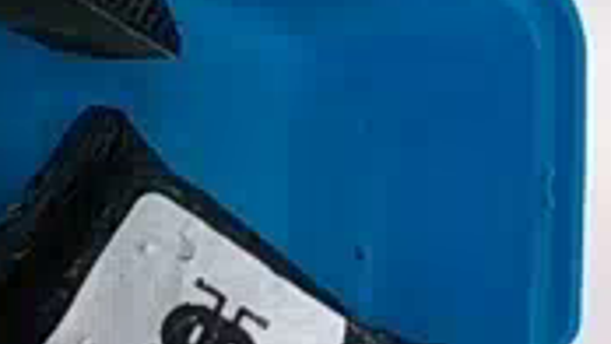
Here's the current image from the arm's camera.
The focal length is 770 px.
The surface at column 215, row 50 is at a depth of 25.3 cm.
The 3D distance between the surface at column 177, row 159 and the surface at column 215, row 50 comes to 3.9 cm.
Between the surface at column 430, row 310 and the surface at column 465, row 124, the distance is 6.4 cm.
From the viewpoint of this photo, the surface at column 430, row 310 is 24.4 cm away.
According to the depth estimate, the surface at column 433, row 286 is 24.6 cm from the camera.
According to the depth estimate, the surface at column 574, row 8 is 25.1 cm from the camera.
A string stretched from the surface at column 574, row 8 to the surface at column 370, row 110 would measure 7.7 cm.
